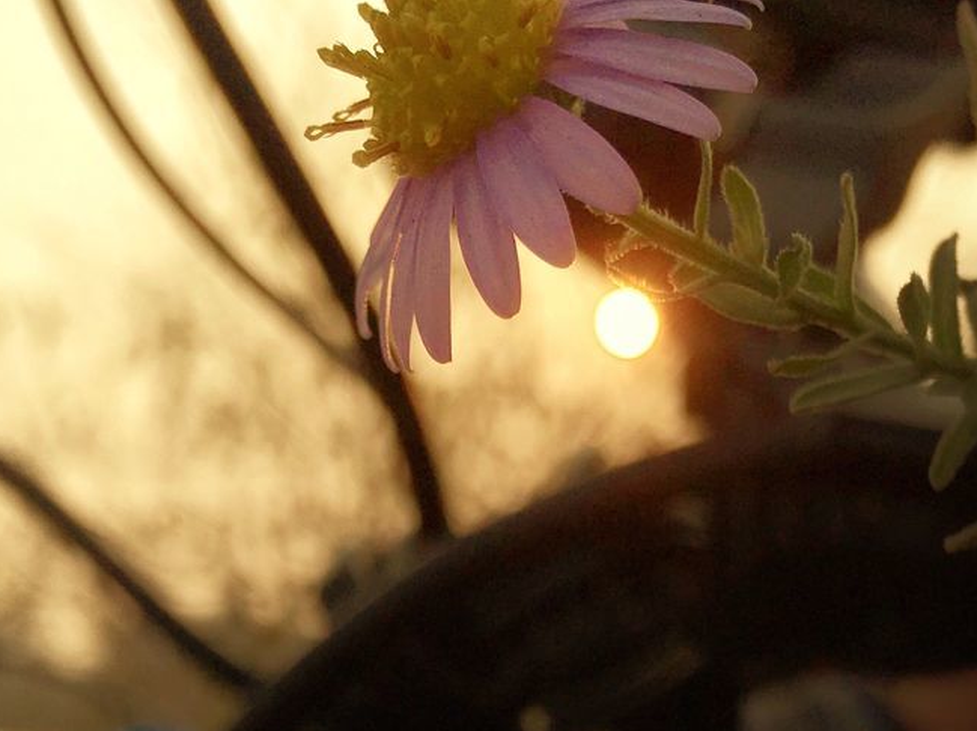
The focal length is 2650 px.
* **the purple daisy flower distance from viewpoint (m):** 0.17
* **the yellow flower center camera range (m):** 0.17
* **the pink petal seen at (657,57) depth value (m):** 0.16
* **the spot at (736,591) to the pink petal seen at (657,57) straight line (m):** 0.07
